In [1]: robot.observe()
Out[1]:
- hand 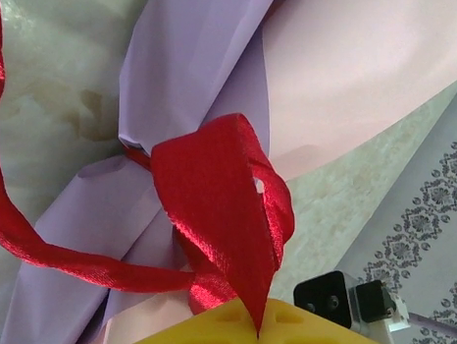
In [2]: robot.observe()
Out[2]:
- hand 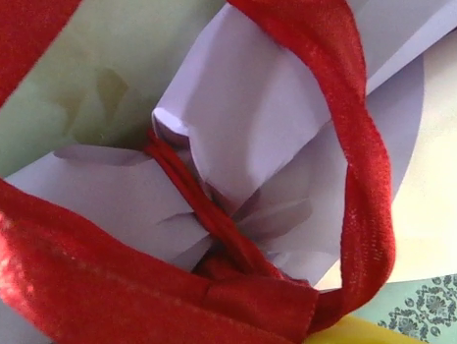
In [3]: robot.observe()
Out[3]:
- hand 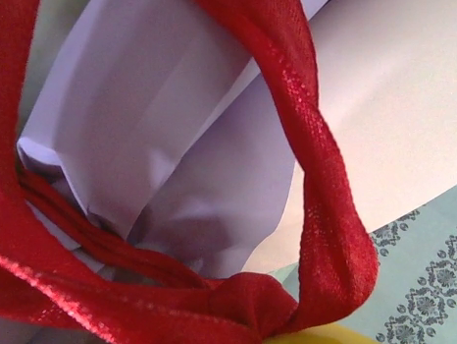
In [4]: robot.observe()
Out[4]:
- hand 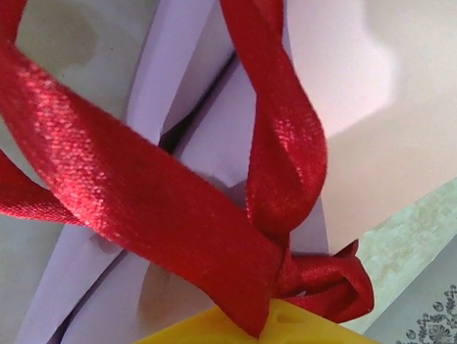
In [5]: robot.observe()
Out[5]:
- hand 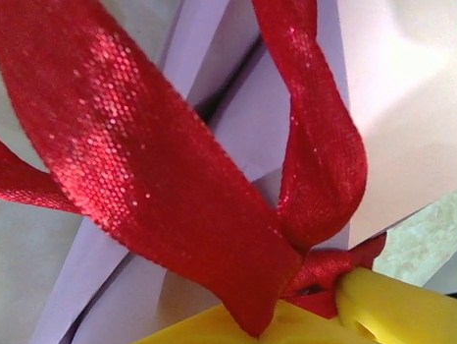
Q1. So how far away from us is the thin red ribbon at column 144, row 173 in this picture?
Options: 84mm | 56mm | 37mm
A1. 56mm

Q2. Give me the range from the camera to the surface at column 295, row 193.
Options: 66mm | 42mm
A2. 66mm

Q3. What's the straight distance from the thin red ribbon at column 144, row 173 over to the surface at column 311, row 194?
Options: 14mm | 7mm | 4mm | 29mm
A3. 29mm

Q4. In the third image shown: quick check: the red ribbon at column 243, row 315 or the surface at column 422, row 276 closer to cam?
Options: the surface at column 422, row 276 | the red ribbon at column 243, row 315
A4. the red ribbon at column 243, row 315

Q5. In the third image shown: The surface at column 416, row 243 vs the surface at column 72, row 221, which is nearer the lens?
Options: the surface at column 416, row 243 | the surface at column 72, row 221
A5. the surface at column 72, row 221

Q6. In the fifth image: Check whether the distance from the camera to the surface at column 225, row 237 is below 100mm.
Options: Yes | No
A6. Yes

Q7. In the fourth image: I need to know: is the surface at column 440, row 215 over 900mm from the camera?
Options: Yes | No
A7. No

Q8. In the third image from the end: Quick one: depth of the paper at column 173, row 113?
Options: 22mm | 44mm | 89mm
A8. 89mm

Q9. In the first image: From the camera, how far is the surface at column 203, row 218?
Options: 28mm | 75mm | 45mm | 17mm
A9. 75mm

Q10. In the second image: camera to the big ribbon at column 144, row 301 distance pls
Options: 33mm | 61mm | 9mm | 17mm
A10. 61mm

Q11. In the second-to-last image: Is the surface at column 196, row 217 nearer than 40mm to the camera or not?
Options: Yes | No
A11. No

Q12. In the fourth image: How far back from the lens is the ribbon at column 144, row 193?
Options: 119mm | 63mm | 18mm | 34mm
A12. 63mm

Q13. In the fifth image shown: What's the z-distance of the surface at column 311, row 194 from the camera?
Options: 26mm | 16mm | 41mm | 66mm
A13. 66mm

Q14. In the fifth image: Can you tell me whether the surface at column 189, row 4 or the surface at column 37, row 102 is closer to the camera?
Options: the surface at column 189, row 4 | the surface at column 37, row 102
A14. the surface at column 37, row 102

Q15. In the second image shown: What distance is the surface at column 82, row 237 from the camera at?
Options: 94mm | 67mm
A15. 67mm

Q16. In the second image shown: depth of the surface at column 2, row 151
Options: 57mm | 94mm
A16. 94mm

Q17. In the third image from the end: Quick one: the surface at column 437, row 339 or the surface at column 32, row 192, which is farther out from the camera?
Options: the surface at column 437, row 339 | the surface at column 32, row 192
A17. the surface at column 437, row 339

